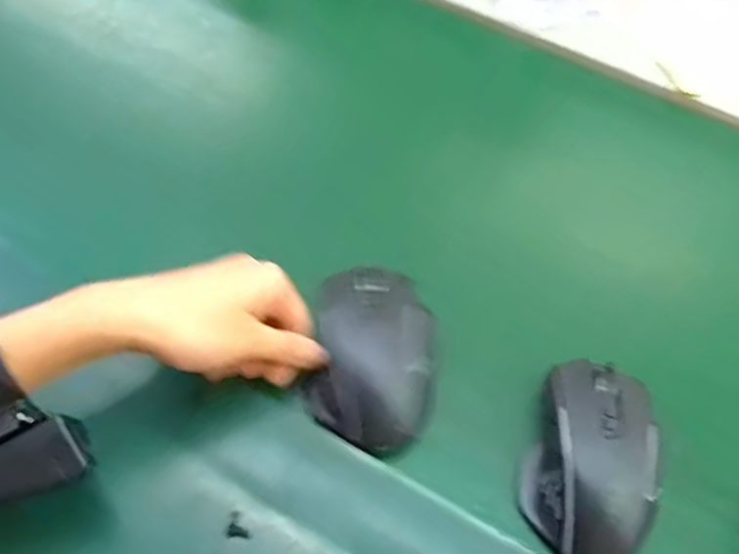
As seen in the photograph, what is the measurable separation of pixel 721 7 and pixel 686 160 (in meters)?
0.185

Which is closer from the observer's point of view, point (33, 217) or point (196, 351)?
point (196, 351)

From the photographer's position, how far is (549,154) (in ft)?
2.891

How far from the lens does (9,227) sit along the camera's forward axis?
0.673 meters

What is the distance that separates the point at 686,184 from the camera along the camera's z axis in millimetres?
853

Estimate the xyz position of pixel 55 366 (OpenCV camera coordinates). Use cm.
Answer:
(-15.5, 4.5, 35.3)

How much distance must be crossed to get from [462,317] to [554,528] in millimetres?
561

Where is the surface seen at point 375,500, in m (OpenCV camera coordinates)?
(0.003, 0.120, 0.391)

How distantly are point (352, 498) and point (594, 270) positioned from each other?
60.2 cm

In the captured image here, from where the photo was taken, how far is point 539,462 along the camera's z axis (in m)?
0.415

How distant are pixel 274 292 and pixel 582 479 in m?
0.191

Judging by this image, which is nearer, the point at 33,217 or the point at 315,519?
the point at 315,519

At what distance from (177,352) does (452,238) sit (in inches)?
23.88

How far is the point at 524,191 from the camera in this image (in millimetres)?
901

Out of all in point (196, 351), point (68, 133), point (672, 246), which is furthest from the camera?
point (672, 246)

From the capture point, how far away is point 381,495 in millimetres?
392

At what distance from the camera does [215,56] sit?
61.4 centimetres

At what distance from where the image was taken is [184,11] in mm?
639

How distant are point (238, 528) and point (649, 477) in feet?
0.723

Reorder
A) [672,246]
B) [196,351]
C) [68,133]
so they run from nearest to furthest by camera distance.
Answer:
[196,351] < [68,133] < [672,246]

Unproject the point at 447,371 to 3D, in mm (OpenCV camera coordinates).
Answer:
(99, 125, 958)

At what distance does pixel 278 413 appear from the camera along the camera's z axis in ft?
1.380

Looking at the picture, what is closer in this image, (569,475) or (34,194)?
(569,475)
